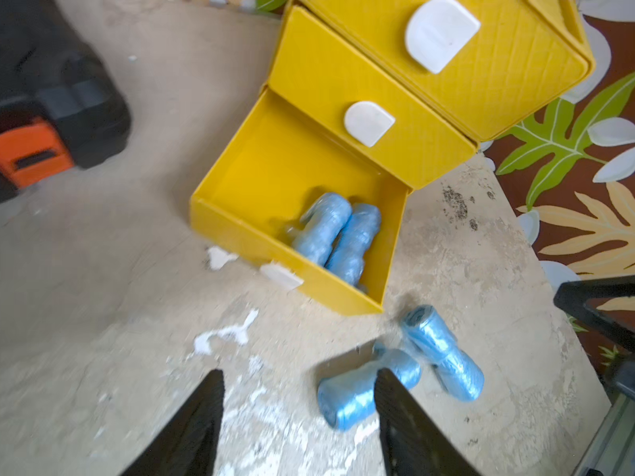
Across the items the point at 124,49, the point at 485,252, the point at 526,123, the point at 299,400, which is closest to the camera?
the point at 299,400

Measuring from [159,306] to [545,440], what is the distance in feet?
1.649

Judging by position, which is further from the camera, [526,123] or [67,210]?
[526,123]

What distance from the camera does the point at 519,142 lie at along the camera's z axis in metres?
0.566

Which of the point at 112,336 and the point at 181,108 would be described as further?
the point at 181,108

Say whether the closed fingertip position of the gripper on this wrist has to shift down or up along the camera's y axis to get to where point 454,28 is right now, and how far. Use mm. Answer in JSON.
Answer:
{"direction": "up", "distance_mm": 169}

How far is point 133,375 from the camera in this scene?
0.196 m

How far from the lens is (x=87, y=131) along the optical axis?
0.610 feet

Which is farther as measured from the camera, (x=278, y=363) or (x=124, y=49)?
(x=124, y=49)

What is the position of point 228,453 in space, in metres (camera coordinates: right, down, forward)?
(-0.071, 0.159, 0.210)

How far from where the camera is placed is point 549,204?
1.798 feet

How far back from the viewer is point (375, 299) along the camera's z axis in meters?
0.256

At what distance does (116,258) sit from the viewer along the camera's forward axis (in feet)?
0.703

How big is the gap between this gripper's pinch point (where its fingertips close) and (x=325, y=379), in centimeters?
17.1

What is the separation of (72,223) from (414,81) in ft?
0.957

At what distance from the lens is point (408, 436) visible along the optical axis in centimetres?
7.0

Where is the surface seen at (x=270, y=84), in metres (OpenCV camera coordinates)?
(-0.044, -0.132, 0.240)

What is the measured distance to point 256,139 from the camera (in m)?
0.306

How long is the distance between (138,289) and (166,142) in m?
0.142

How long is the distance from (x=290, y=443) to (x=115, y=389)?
0.145 m

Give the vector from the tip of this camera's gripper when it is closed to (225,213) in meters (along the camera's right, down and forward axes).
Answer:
(-0.065, -0.067, 0.103)

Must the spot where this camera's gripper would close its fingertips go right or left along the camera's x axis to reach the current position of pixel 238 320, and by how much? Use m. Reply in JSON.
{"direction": "left", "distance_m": 0.068}

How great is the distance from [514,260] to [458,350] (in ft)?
0.838

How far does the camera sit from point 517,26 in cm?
16.4

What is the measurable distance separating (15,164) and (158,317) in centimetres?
13.8

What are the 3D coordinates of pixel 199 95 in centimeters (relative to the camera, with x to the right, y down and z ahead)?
(-13.8, -15.6, 30.0)

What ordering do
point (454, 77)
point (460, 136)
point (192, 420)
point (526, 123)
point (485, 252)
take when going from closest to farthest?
point (192, 420)
point (454, 77)
point (460, 136)
point (485, 252)
point (526, 123)
